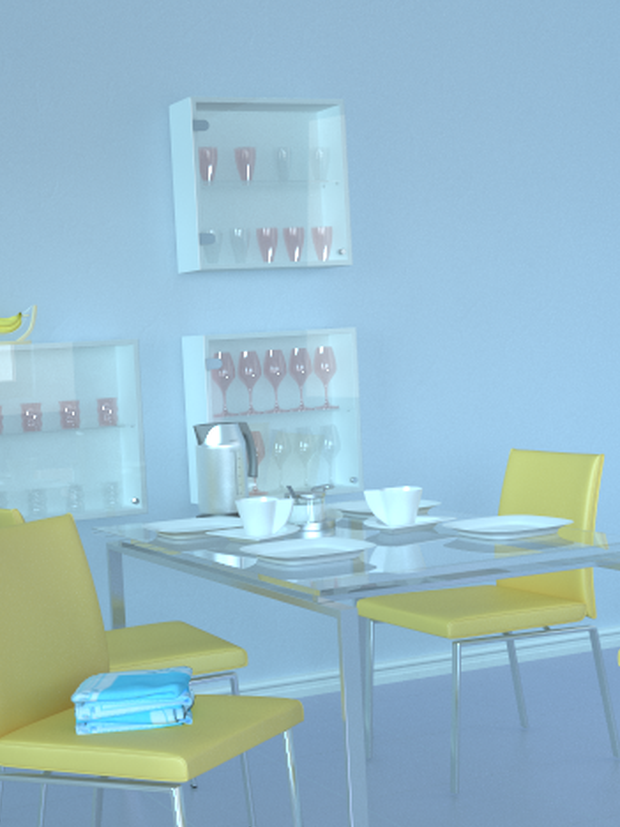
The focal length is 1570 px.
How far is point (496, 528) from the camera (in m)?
3.096
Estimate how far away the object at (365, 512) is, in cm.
355.9
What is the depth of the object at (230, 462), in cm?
362.7
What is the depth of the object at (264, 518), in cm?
318.9
